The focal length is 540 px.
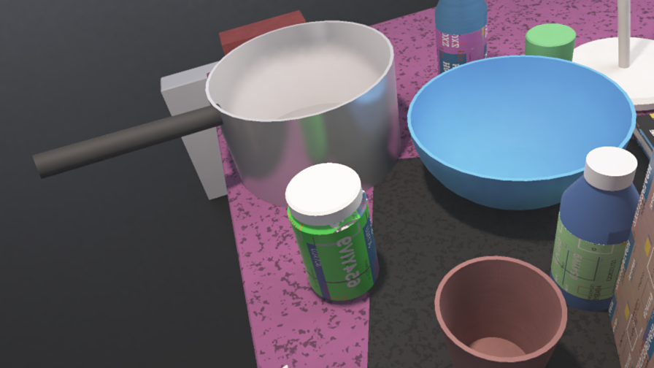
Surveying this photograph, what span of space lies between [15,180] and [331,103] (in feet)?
6.07

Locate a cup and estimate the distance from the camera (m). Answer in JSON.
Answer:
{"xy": [500, 314], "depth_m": 0.399}

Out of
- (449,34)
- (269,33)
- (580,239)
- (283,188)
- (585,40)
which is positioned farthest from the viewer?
(585,40)

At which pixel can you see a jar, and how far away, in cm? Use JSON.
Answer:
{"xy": [333, 231], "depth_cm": 40.8}

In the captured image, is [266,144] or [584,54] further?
[584,54]

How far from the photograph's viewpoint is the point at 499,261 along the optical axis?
37.2cm

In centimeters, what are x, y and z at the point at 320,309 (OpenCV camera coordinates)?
(-0.6, 10.9, 46.8)

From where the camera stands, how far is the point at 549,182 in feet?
1.40

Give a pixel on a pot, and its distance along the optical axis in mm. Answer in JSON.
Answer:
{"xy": [282, 90], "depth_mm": 682}

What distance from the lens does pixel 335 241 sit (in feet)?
1.36

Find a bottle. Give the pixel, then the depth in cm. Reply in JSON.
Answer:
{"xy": [595, 228], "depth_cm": 36.4}

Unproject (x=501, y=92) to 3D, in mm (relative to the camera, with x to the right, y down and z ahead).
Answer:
(190, -100, 584)

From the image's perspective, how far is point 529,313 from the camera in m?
0.38

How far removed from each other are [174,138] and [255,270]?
149 millimetres

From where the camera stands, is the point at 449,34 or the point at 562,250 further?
the point at 449,34

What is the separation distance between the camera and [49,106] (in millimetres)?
2508

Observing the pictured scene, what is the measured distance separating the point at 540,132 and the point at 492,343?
10.16 inches

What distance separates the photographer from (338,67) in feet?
2.18

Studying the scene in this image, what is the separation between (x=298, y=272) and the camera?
0.50 metres

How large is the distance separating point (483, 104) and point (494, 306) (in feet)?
0.87

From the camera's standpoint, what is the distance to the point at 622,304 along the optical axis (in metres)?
0.38
